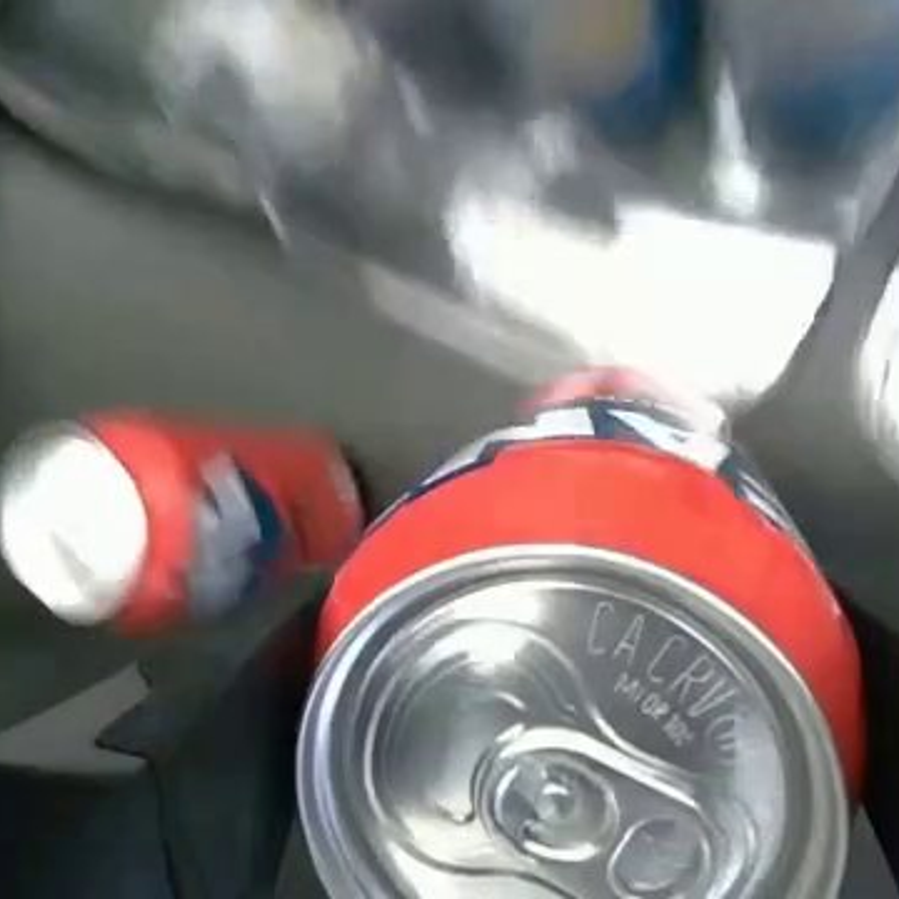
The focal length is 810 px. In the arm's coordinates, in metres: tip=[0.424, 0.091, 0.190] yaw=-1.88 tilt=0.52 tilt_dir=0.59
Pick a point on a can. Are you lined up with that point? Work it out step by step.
Can: pixel (158, 510)
Where the gripper would land: (575, 590)
Offset right in the image ≈ -0.157 m
Offset up in the image ≈ -0.004 m
Image right, in the arm's axes = (cos(yaw), sin(yaw)) = (cos(-1.88), sin(-1.88)) = (-0.304, -0.953)
Image up, in the arm's axes = (-sin(yaw), cos(yaw)) = (0.953, -0.304)
Move = offset right × image right + offset up × image up = -0.157 × (-0.304, -0.953) + (-0.004) × (0.953, -0.304) = (0.044, 0.151) m
Target = tip + move = (0.424, 0.091) + (0.044, 0.151) = (0.468, 0.242) m
Length of the move = √(0.044² + 0.151²) = 0.157 m
Lined up (within 0.02 m)? 0.157 ≥ 0.02, so no
